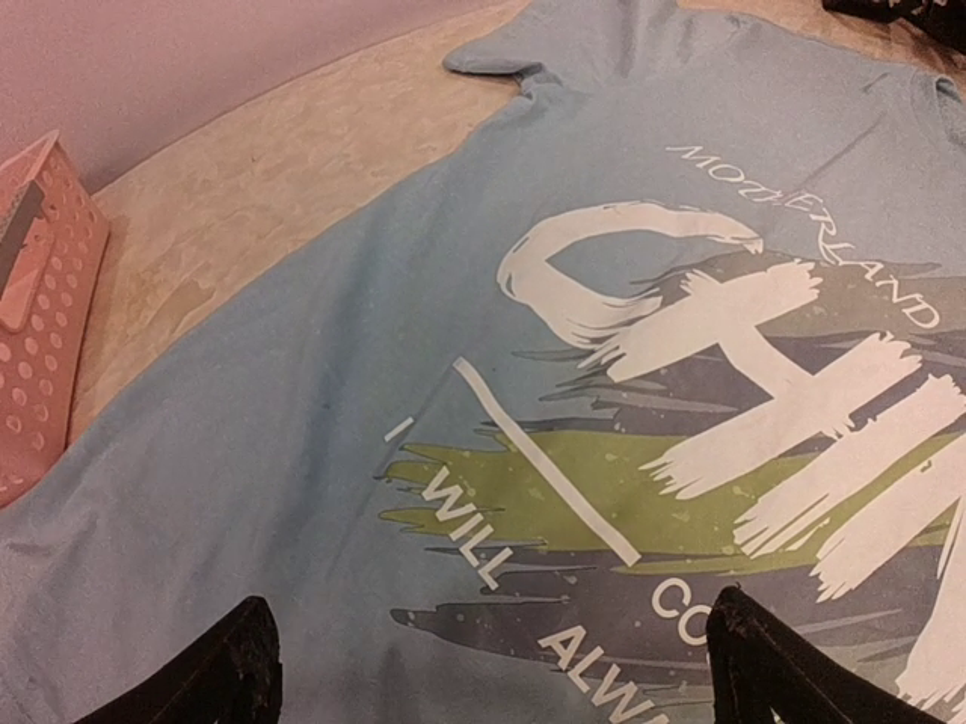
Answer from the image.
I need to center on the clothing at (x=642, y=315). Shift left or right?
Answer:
From what I can see, right.
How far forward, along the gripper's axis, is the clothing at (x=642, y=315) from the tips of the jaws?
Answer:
Approx. 0.114 meters.
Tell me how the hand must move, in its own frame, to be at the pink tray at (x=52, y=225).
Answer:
Shift 0.240 meters to the left, 0.058 meters up and 0.171 meters forward.
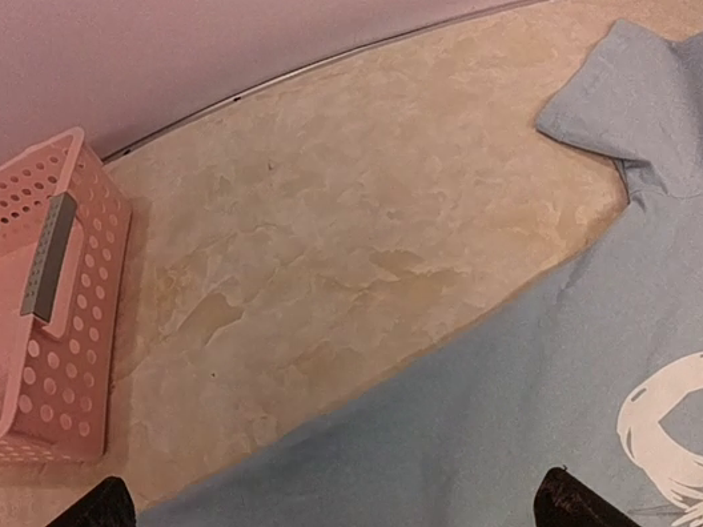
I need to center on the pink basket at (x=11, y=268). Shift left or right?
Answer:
From what I can see, left.
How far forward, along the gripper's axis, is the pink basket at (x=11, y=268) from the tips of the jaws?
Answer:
Approx. 0.260 meters.
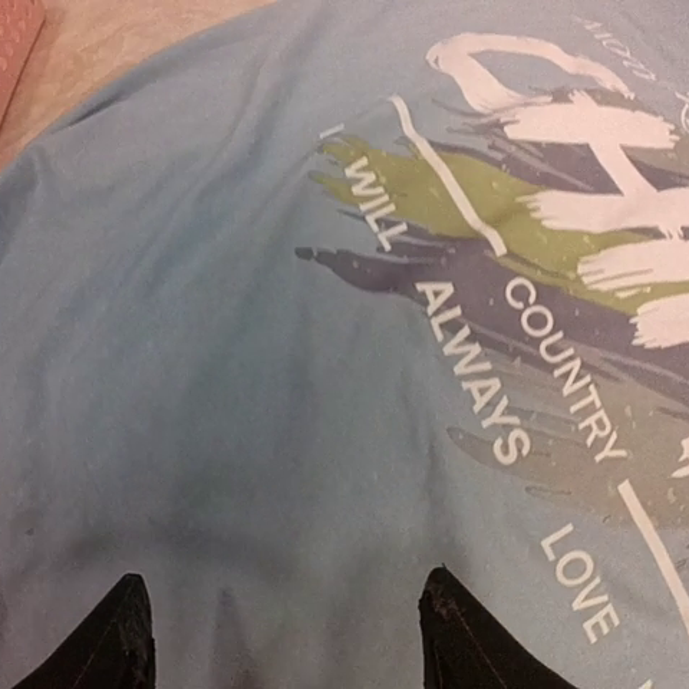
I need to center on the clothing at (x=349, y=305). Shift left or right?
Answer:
From what I can see, right.
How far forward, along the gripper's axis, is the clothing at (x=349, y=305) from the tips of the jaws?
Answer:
Approx. 0.098 meters.
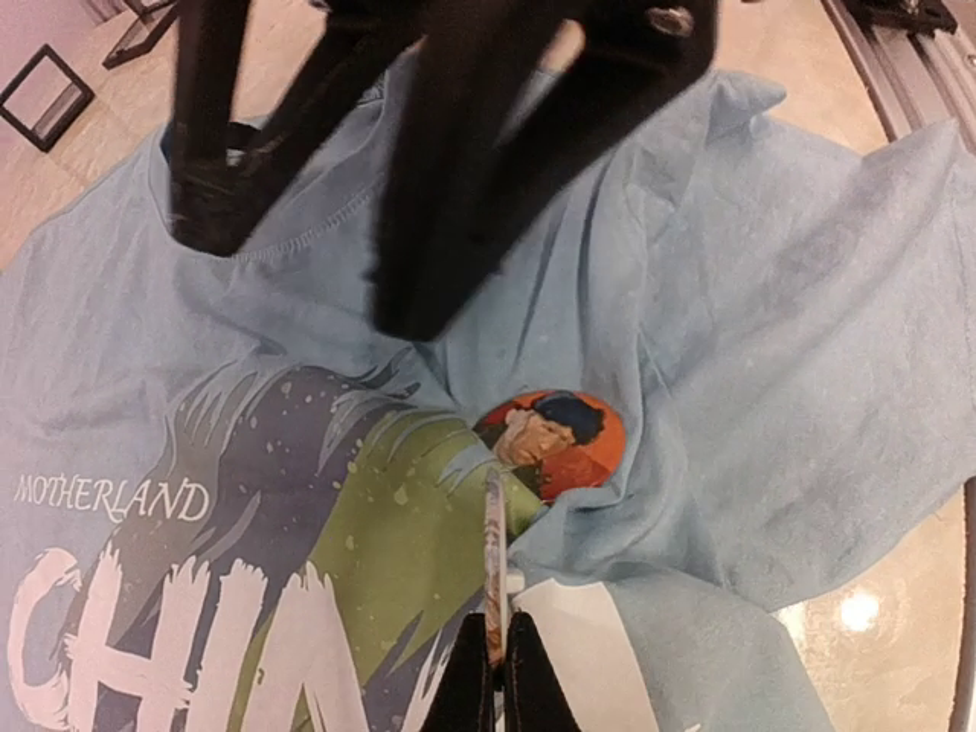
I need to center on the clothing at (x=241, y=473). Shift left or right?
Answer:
From what I can see, left.
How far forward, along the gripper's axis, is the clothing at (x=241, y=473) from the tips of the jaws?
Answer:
Approx. 0.078 meters.
